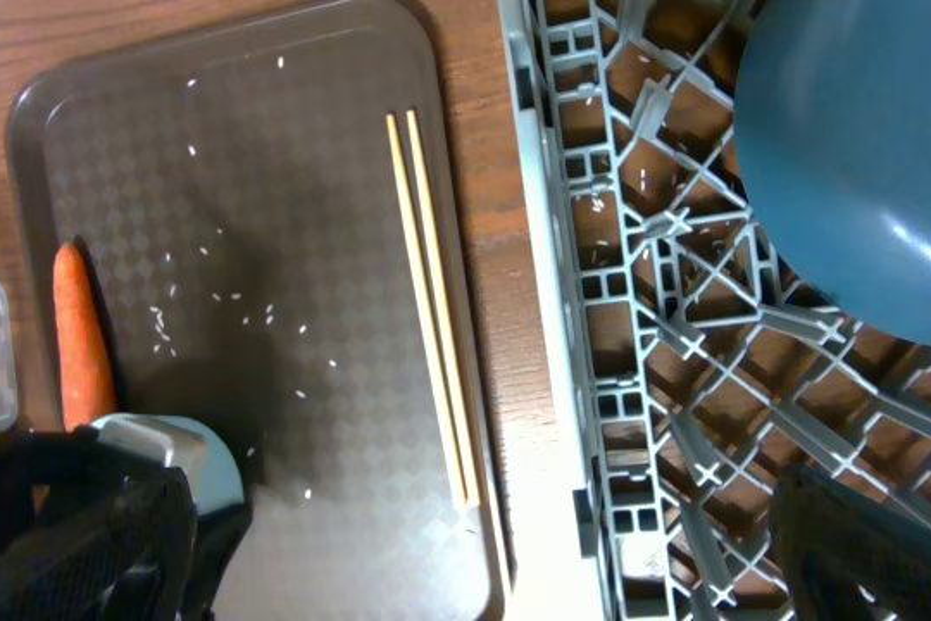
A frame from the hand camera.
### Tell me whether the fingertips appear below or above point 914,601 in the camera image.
Above

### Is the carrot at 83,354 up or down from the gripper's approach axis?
Down

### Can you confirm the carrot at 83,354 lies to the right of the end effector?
Nope

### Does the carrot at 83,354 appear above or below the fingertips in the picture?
Above

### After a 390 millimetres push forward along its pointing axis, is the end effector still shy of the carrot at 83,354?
Nope

